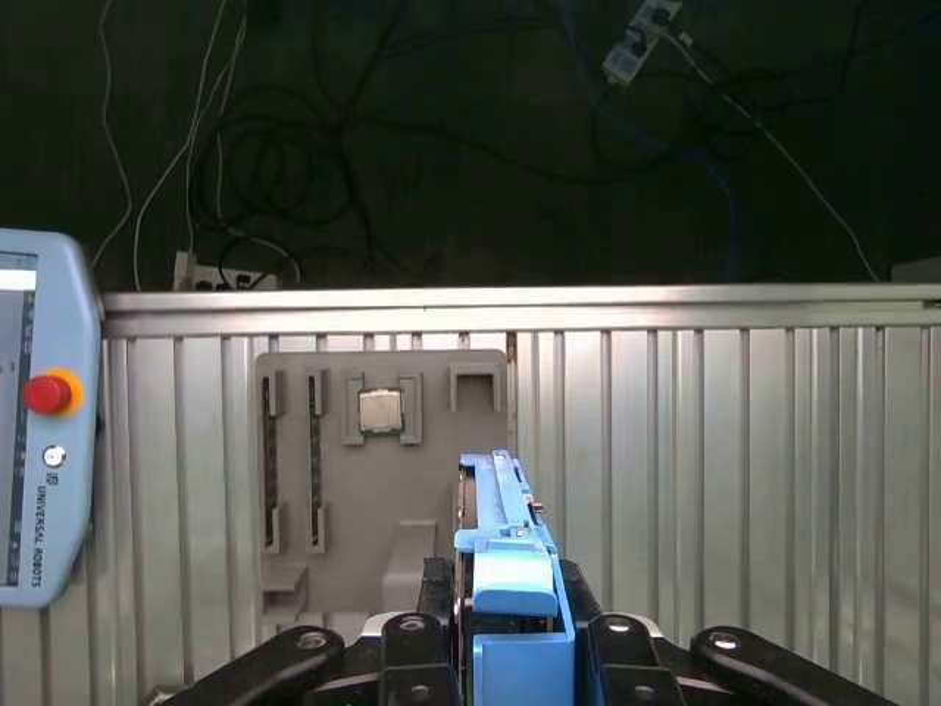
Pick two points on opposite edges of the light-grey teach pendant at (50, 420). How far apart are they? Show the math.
Real span ≈ 29.0 cm
Edges: (50, 233), (50, 602)
Span in the image = 602 - 233 = 369 px
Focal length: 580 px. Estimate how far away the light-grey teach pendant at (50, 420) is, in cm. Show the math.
Distance from the camera = focal length · real span / span in the image = 580 · 29.0 / 369 = 45.6 cm
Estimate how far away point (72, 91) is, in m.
1.310
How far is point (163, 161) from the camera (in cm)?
131.4
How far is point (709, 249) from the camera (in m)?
1.345
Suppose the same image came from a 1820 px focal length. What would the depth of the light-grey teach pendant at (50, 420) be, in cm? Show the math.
Distance from the camera = focal length · real span / span in the image = 1820 · 29.0 / 369 = 143.0 cm
